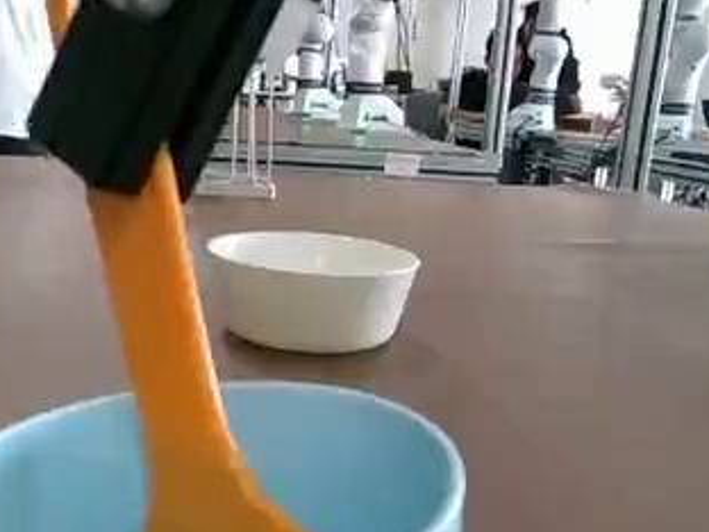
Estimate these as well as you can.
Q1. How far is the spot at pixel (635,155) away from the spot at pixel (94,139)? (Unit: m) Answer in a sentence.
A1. Measured in 3D, the distance from the spot at pixel (635,155) to the spot at pixel (94,139) is 1.638 metres.

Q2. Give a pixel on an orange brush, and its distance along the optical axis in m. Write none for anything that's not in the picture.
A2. (178,403), 0.127 metres

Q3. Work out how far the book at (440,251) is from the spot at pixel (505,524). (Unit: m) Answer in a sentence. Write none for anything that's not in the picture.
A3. none

